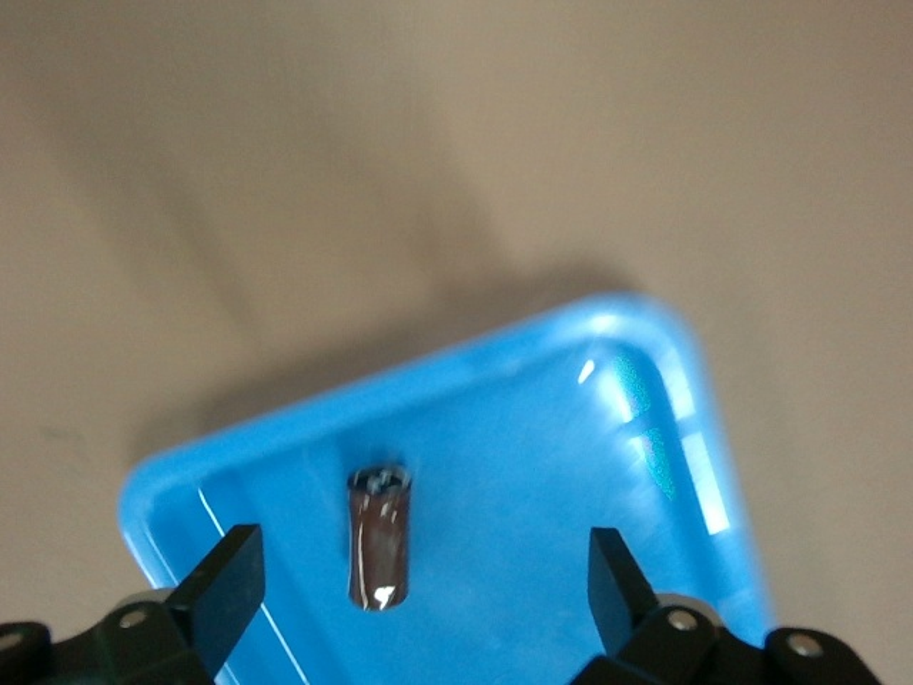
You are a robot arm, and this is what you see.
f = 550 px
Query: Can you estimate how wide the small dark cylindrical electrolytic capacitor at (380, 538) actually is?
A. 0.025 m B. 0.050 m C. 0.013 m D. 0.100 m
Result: A.
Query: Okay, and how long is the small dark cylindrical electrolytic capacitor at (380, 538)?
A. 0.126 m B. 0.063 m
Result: B.
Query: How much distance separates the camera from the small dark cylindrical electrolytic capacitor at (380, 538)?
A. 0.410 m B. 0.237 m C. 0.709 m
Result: B.
